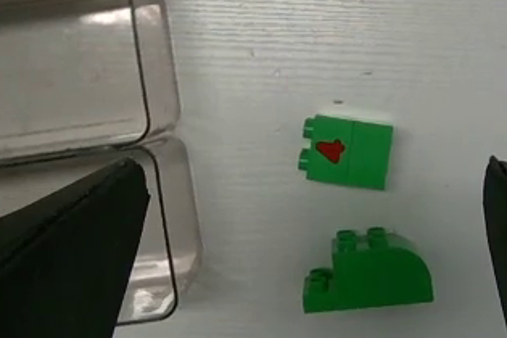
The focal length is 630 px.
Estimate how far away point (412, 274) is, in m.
0.306
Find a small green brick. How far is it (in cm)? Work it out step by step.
Position in the image: (348, 152)
Edges: (309, 146), (388, 158)
Span in pixels = √((388 - 309)² + (158 - 146)²) = 80 px
Real span ≈ 3.9 cm
Depth = focal length × real span / span in pixels = 630 × 3.9 / 80 = 30.7 cm
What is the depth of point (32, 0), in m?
0.328
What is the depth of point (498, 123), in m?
0.336
